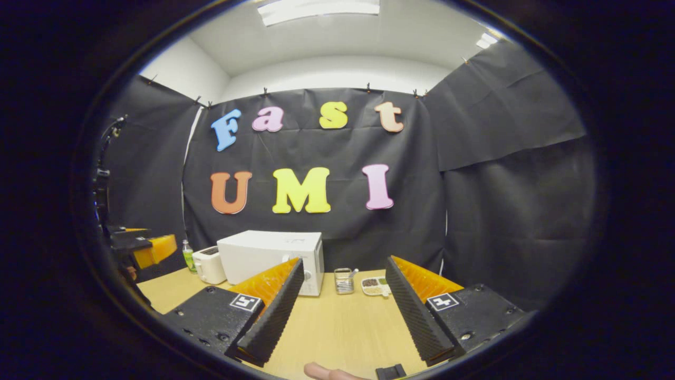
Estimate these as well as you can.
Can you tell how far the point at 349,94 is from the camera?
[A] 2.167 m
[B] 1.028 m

B

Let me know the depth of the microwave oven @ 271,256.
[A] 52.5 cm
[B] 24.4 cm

A

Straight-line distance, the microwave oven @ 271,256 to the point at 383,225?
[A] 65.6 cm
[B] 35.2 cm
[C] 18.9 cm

A

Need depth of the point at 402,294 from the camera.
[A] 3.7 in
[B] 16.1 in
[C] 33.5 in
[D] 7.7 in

A

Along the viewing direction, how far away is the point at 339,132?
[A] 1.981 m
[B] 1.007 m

B

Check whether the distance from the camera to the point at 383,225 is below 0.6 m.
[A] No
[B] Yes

A

